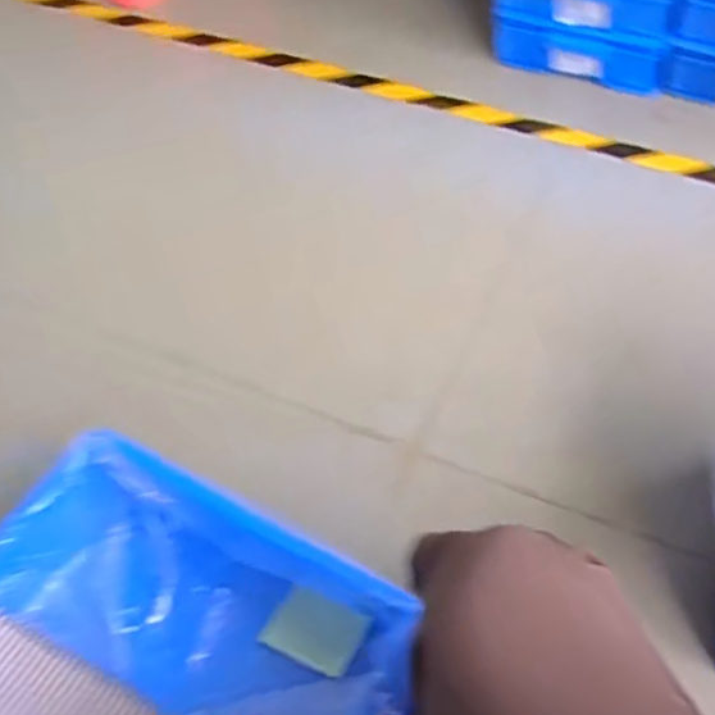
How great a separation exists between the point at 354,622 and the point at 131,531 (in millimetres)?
271

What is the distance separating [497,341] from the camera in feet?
3.372

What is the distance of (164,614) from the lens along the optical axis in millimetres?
833

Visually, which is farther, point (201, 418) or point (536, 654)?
point (201, 418)

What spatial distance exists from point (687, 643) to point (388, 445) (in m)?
0.437

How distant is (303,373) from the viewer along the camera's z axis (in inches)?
43.38

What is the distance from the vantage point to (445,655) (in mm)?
428

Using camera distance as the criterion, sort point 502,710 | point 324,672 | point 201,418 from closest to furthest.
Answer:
1. point 502,710
2. point 324,672
3. point 201,418

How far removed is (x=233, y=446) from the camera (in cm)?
105.9

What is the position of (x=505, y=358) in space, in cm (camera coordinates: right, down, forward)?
(20.2, 0.2, 100.9)

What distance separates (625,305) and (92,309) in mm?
747

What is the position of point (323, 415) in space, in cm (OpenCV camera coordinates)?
(-3.9, 8.0, 106.4)

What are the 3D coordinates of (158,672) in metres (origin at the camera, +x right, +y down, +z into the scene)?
(-0.189, 0.312, 0.802)

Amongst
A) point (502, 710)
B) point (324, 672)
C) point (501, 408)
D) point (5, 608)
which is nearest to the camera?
point (502, 710)

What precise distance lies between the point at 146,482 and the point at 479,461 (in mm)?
383

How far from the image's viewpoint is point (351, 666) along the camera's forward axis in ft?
2.439

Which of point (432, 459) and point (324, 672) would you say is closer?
point (324, 672)

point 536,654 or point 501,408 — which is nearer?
point 536,654

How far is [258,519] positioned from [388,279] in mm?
464

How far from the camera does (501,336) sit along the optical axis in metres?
1.031

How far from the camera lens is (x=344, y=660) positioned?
747 mm

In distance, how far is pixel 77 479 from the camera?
822mm

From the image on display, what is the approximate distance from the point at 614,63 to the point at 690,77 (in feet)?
0.412
